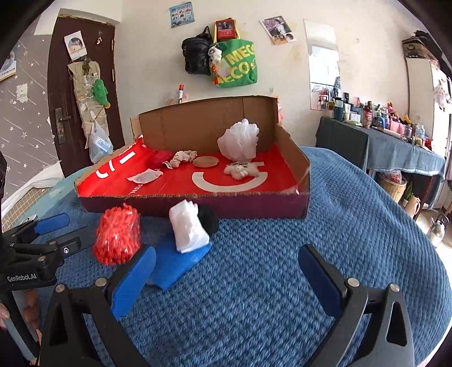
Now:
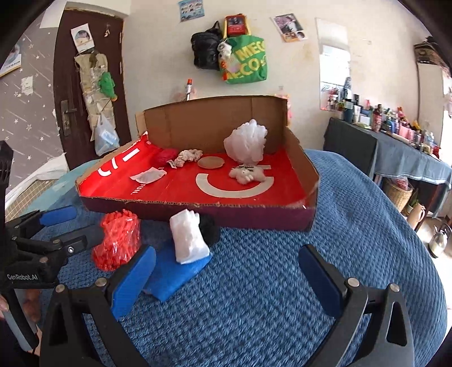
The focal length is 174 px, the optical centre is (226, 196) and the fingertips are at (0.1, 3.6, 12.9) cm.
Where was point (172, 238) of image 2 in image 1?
[171, 230]
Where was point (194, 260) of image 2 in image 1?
[194, 248]
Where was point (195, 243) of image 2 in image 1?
[195, 231]
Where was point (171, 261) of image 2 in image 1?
[172, 251]
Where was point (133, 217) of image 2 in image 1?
[133, 211]
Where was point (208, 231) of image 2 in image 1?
[206, 222]
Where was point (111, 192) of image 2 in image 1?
[109, 192]
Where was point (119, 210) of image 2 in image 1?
[119, 205]
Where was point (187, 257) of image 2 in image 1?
[187, 245]
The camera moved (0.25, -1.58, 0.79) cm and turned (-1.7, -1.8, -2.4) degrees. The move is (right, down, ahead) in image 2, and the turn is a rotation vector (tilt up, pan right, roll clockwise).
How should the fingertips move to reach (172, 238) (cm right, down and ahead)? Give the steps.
In image 1: (171, 230)
Lens distortion: small
Without the rotation = (171, 230) rotated by (1.7, 1.8, 2.4) degrees = (176, 222)
Parallax in y = 222 - 238 = -16 px
Pixels from centre = 222 - 196 = 26 px
Depth = (focal length * move down - pixels from centre * move ahead) / parallax = (174 * (-1.58) - 26 * 0.79) / (-16) = (-274.92 - 20.54) / (-16) = -295.46 / (-16) = 18.5 cm
Right of the camera ≈ -6.1 cm
Down from the camera ≈ 4.8 cm
From the fingertips = (right, down, depth) - fingertips = (-6.1, 4.8, 18.5) - (0.1, 3.6, 12.9) = (-6.2, 1.2, 5.6) cm
Between the fingers? no
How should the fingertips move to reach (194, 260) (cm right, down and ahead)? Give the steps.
In image 1: (194, 248)
Lens distortion: too large to triangulate
Estimated depth ≈ 14.9 cm
Right of the camera ≈ -2.9 cm
Down from the camera ≈ 5.9 cm
From the fingertips = (right, down, depth) - fingertips = (-2.9, 5.9, 14.9) - (0.1, 3.6, 12.9) = (-3.0, 2.3, 2.0) cm
Between the fingers? no
